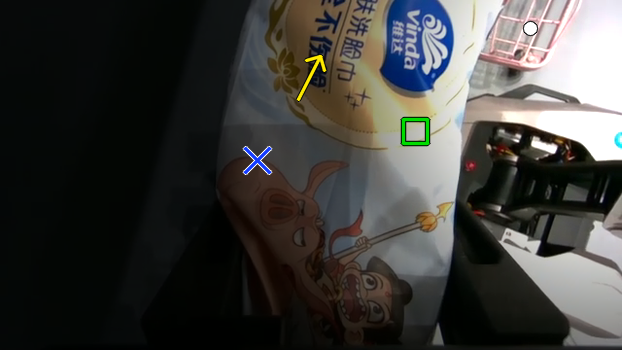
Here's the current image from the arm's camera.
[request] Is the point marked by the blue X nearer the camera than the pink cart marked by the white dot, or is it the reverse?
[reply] The point marked by the blue X
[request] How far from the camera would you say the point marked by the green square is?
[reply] Around 86 mm
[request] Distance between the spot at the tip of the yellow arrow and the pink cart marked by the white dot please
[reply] Around 1303 mm
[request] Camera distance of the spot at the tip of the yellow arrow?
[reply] Around 88 mm
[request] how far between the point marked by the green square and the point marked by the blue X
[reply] Around 45 mm
